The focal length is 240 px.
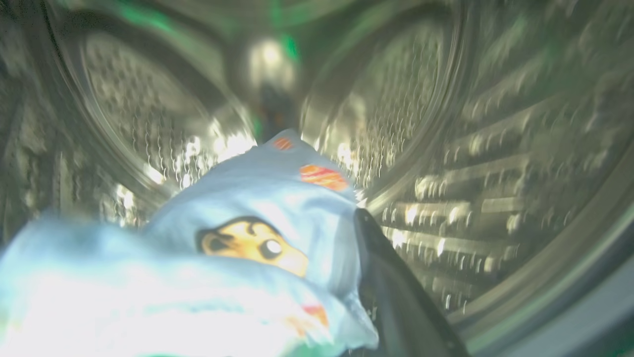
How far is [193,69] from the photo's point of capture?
0.270 metres

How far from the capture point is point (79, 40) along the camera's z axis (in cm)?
23.8

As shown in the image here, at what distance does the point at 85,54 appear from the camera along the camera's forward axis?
0.810 ft

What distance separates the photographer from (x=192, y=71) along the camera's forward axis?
27.1 centimetres

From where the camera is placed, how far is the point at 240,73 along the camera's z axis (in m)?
0.264

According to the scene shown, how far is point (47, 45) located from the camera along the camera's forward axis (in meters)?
0.228

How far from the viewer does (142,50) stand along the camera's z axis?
0.257 metres

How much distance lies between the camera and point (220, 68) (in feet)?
0.873

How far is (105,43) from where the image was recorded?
24.7 centimetres
